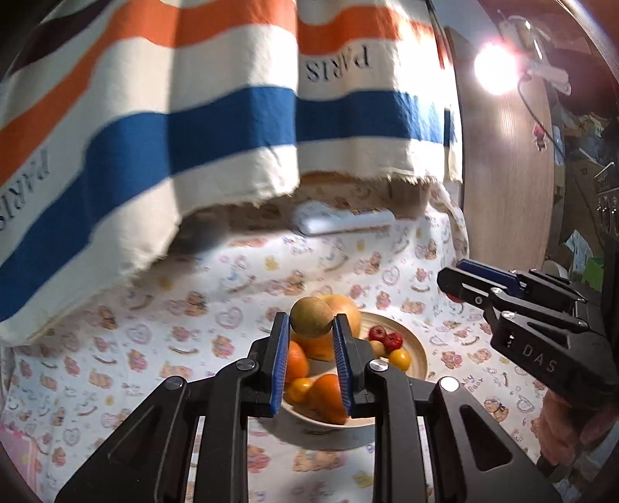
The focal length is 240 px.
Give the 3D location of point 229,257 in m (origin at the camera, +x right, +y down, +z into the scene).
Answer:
(-0.091, -0.001, 0.265)

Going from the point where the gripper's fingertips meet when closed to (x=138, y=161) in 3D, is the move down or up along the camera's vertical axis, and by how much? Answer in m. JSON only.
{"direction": "up", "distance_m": 0.104}

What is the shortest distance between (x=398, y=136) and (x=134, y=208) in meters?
0.28

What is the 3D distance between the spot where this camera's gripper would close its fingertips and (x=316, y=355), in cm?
14.3

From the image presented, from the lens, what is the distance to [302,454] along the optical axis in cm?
16.2

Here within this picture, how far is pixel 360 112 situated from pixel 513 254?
35.7cm

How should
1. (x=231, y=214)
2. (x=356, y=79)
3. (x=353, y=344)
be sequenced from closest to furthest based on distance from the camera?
(x=353, y=344) → (x=356, y=79) → (x=231, y=214)

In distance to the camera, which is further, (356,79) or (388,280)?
(388,280)

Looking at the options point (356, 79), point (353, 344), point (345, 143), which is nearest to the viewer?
point (353, 344)

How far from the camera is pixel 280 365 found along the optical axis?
0.09 meters

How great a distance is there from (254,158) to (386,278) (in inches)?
11.18

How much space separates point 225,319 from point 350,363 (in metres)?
0.24

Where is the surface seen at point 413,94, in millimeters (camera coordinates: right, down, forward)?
(129, -201, 220)

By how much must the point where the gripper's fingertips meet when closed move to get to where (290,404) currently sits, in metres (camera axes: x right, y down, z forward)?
(-0.018, 0.114, 0.079)

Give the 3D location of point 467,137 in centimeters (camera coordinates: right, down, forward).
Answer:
(31.1, -23.5, 34.3)

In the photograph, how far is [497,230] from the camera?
336 mm

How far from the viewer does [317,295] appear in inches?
13.03

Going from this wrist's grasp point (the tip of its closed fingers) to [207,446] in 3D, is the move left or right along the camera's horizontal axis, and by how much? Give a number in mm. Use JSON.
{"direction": "left", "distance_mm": 25}

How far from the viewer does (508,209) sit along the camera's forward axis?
30.6cm

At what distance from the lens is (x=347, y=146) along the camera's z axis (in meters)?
0.29

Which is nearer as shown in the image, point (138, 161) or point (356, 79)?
point (138, 161)

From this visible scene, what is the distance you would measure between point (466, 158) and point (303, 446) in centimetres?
52.2

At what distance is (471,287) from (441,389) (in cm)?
8.3

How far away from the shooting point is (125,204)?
0.12 m

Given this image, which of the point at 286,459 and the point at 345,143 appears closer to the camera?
the point at 286,459

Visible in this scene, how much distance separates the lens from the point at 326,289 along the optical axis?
0.34m

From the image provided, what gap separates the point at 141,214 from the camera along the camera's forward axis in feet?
0.44
